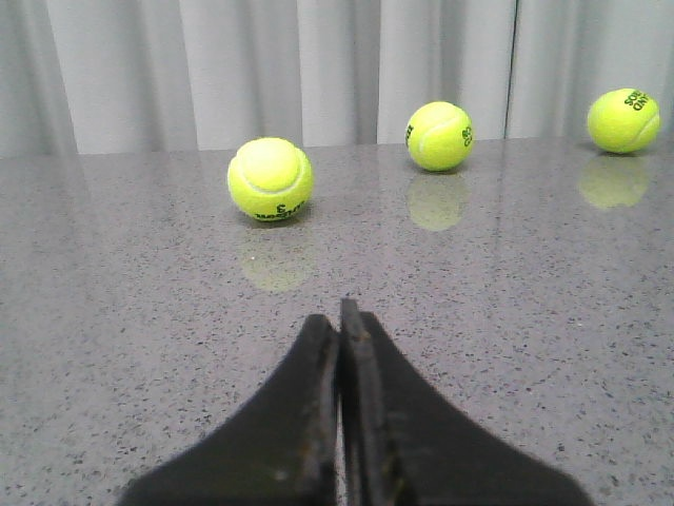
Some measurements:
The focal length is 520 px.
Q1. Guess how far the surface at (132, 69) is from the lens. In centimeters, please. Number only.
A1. 63.7

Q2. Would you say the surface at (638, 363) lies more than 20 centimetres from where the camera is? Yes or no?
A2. yes

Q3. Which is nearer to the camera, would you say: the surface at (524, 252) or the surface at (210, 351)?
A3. surface at (210, 351)

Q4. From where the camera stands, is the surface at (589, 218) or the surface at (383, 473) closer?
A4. surface at (383, 473)

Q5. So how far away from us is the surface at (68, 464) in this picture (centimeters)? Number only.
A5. 20.1

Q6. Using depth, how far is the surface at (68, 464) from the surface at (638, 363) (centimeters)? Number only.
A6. 24.5

